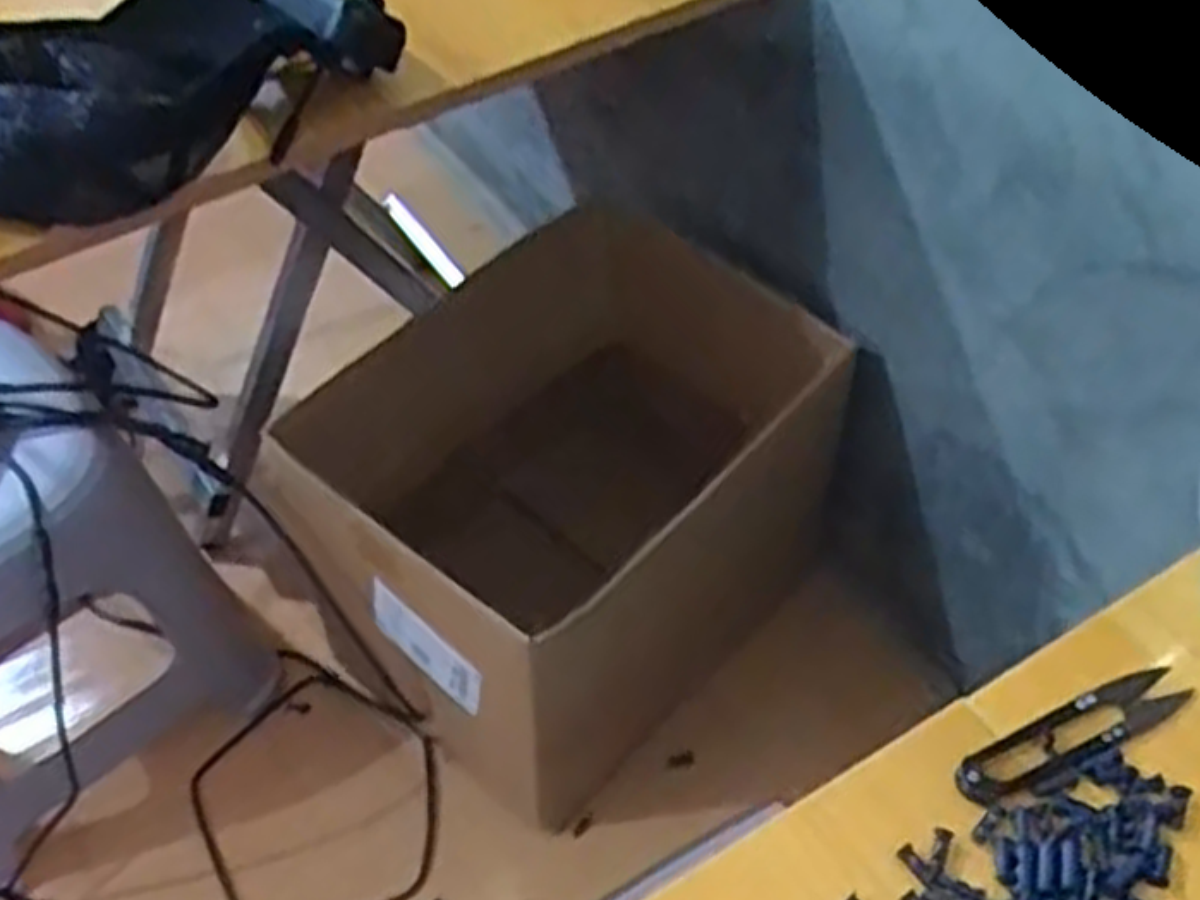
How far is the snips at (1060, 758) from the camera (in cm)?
47.4
